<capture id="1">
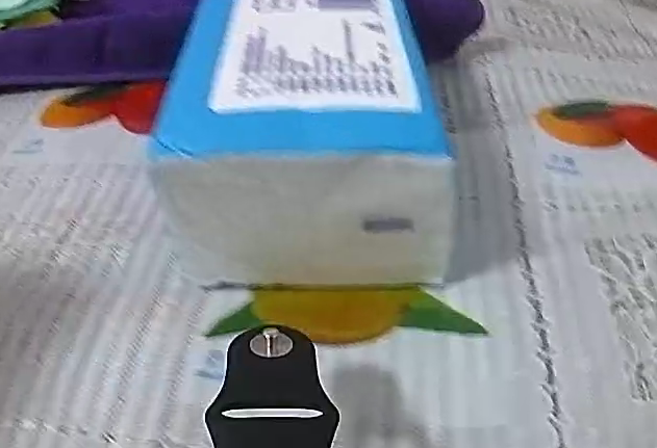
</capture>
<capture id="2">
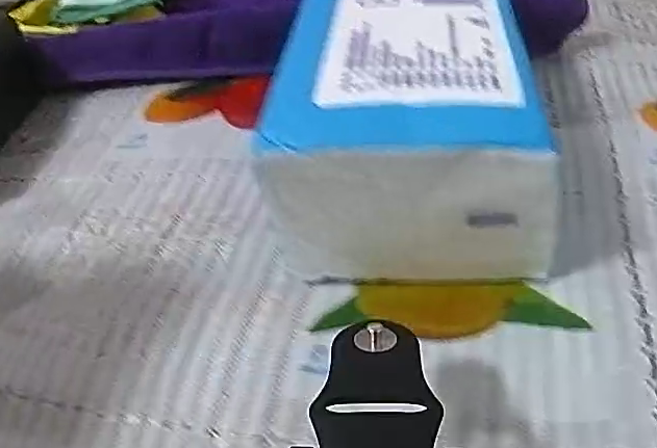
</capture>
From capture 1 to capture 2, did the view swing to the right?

No.

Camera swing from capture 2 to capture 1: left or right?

Right.

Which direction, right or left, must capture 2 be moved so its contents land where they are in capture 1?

Left.

